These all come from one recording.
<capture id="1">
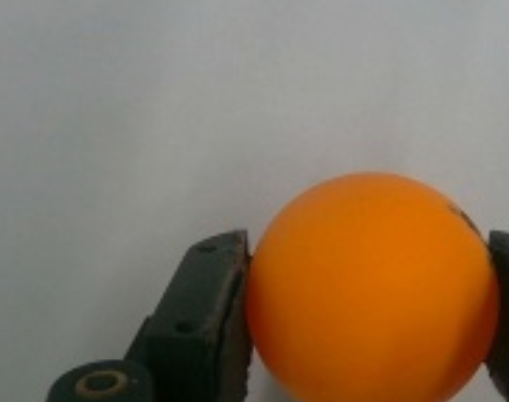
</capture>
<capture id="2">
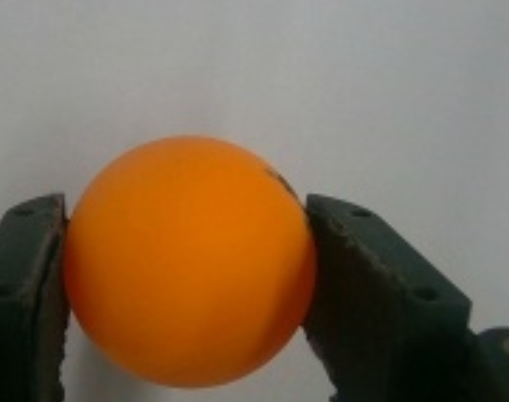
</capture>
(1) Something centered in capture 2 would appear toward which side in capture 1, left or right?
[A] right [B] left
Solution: [A] right
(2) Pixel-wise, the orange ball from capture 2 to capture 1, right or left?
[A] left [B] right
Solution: [B] right
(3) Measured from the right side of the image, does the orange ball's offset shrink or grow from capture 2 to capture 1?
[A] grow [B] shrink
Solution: [B] shrink
